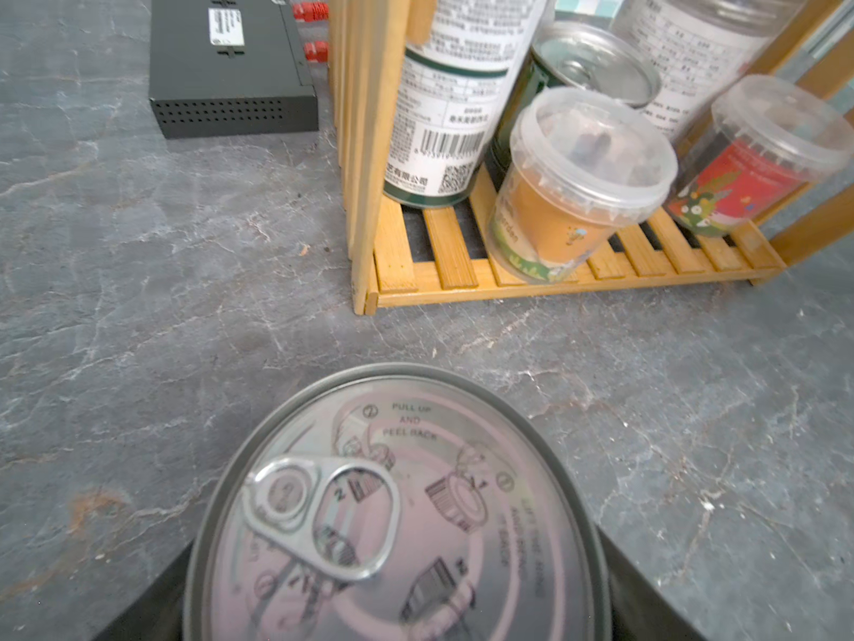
Q1. In the real world, how wide is the white-lidded jar near (579, 143)?
A1. 57 mm or so.

Q2. Between the white-lidded jar near (579, 143) and the black box, which is nearer the lens?
A2. I'd say the white-lidded jar.

